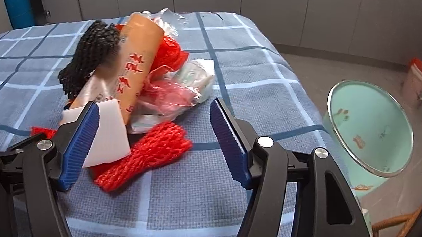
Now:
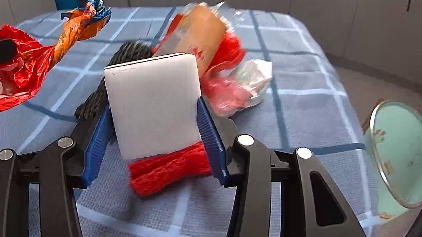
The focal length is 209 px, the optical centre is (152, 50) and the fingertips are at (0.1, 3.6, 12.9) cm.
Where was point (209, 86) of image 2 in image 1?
[152, 89]
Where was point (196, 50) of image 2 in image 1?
[136, 56]
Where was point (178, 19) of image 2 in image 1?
[119, 28]
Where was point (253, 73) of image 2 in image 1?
[196, 72]
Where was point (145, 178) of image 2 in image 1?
[107, 176]
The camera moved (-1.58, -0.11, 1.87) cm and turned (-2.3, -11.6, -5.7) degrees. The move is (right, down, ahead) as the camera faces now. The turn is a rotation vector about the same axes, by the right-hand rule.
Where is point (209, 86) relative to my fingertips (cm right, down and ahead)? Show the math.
In image 1: (152, 89)
Lens distortion: too large to triangulate
Estimated depth ≈ 20.6 cm
Right of the camera ≈ 5.8 cm
Down from the camera ≈ 3.7 cm
Offset = (right, down, depth) - fingertips = (5.8, 3.7, 20.6) - (0.1, 3.6, 12.9) = (5.7, 0.1, 7.7) cm
Would the fingertips close on that exact spot? no
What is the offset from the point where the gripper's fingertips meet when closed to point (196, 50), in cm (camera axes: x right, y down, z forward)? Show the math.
In image 1: (136, 56)
Lens distortion: small
Corrected for the turn = (136, 56) rotated by (2.3, 11.6, 5.7) degrees = (178, 48)
Parallax in x = 178 - 196 = -18 px
Pixels from centre = 178 - 152 = 26 px
Depth = (focal length · move right - pixels from centre · move ahead) / parallax = (209 · (-1.58) - 26 · 1.87) / (-18) = (-330.22 - 48.62) / (-18) = -378.84 / (-18) = 21.0 cm
Right of the camera = (x - centre x) · depth / focal length = (196 - 152) · 21.0 / 209 = 4.4 cm
Down from the camera = (y - centre y) · depth / focal length = (50 - 50) · 21.0 / 209 = 0.0 cm
Offset = (right, down, depth) - fingertips = (4.4, 0.0, 21.0) - (0.1, 3.6, 12.9) = (4.3, -3.6, 8.1) cm
Would the fingertips close on that exact spot? no
